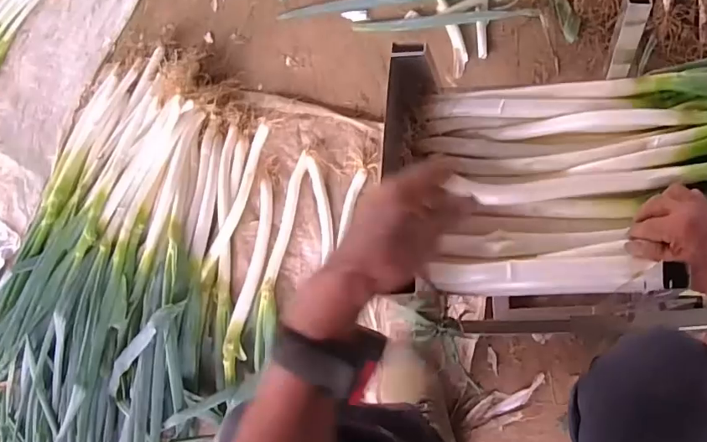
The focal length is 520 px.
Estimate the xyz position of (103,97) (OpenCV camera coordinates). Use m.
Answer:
(-0.632, -0.282, 1.135)

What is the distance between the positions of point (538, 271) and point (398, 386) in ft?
1.205

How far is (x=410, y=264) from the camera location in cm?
35.9

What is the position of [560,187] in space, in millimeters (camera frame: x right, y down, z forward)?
(229, -37, 541)

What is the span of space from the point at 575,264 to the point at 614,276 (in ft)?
0.148

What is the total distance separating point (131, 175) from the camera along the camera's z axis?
3.289ft

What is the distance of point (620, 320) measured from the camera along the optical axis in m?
0.555

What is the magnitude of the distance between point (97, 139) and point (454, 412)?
972mm

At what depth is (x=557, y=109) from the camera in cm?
56.9

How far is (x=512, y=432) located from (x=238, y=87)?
86.2 cm

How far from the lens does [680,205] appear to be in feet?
1.372

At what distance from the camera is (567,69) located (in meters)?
0.874

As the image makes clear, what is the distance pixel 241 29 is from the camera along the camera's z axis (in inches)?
44.67

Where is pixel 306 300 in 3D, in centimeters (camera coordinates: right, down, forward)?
(-3.3, 5.2, 34.2)

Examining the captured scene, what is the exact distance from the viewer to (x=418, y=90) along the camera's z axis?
62.8 centimetres

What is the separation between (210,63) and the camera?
1127 mm
